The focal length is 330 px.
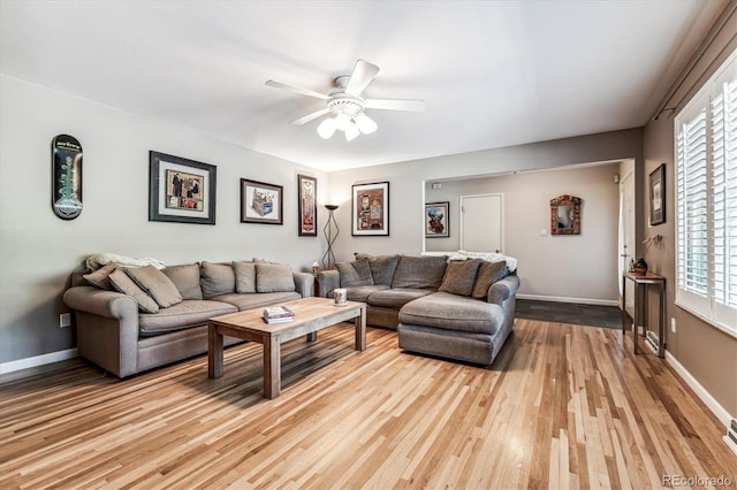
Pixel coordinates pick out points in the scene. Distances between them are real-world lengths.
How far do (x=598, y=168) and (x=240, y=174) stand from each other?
18.5 feet

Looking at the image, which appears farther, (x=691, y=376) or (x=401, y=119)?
(x=401, y=119)

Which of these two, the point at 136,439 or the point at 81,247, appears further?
the point at 81,247

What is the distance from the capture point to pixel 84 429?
1862 millimetres

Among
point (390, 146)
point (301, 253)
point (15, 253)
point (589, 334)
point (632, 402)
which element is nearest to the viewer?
point (632, 402)

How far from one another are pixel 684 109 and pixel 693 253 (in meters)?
1.10

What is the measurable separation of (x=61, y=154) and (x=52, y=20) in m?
1.38

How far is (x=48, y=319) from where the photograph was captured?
113 inches

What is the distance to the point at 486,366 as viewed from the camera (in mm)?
2811

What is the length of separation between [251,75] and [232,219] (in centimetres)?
226

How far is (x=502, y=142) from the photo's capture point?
4258 mm

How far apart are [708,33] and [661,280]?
1.92 m

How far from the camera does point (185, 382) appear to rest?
2488 mm

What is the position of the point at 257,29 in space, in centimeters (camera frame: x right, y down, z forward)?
(-69, -135, 204)

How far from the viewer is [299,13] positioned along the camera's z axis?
1.89m

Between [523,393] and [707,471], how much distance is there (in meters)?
0.92

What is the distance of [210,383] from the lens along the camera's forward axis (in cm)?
247

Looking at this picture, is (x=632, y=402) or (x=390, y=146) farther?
(x=390, y=146)

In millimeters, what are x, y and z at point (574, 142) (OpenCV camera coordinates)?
(2534, -1271, 4031)

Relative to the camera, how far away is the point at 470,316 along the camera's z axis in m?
2.85

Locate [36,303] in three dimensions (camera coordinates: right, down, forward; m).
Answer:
(-2.85, 0.50, 2.80)

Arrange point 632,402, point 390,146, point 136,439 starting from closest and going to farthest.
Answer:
point 136,439 → point 632,402 → point 390,146

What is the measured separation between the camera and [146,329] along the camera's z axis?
8.54 feet
